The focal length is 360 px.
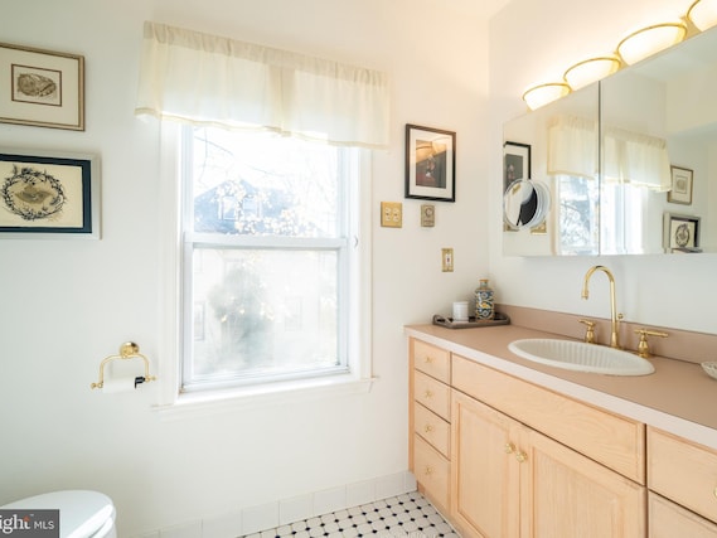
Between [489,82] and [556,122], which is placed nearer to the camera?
[556,122]

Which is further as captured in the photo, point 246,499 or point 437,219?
point 437,219

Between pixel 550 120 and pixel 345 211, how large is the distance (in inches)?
42.4

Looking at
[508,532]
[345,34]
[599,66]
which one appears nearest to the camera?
[508,532]

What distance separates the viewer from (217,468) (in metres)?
1.65

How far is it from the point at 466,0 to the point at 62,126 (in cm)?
207

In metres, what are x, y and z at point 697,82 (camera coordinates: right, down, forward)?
(1.11, -0.61, 1.12)

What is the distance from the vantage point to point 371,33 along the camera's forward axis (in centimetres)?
189

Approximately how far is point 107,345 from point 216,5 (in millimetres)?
1538

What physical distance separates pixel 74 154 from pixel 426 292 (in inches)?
66.9

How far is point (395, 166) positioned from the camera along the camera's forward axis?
1.93m

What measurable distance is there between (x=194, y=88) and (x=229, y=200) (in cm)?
48

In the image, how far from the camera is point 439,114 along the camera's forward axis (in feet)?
6.68

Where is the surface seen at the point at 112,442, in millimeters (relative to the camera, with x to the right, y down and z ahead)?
(-996, 708, 1513)

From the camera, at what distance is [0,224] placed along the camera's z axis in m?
1.39

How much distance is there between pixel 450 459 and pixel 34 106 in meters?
2.21

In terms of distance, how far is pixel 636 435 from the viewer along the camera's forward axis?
864 mm

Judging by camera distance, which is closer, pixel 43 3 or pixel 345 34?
pixel 43 3

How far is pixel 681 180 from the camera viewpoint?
1.16 m

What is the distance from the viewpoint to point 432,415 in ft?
5.72

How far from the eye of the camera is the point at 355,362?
1.89m

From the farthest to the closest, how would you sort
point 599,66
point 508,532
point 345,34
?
point 345,34 > point 599,66 > point 508,532

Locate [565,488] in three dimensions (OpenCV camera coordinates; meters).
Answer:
(0.63, 0.67, 1.06)
